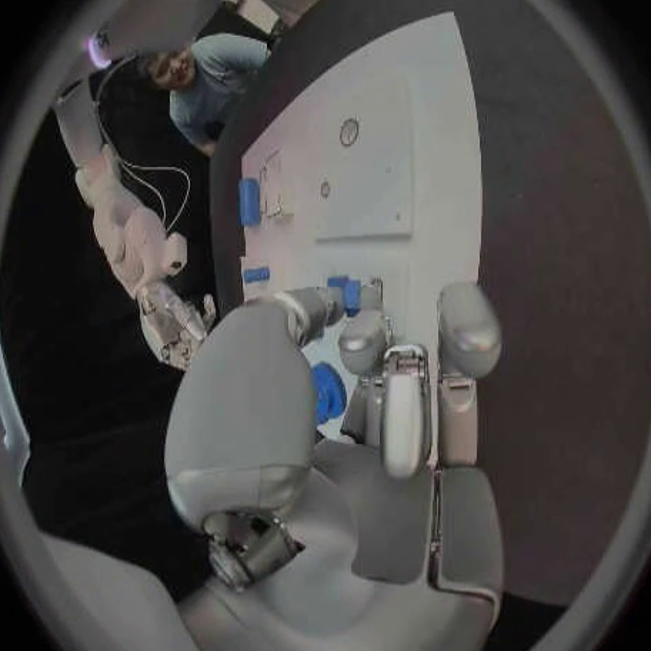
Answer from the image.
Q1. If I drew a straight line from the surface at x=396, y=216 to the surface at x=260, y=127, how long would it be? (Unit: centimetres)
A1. 29.5 cm

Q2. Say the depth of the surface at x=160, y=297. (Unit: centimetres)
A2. 22.9 cm

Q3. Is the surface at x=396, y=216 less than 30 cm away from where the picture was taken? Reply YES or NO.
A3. YES

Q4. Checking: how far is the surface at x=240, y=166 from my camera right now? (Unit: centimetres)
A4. 34.7 cm

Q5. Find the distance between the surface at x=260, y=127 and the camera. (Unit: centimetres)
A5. 26.6 cm

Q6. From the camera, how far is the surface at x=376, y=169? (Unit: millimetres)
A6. 140 mm

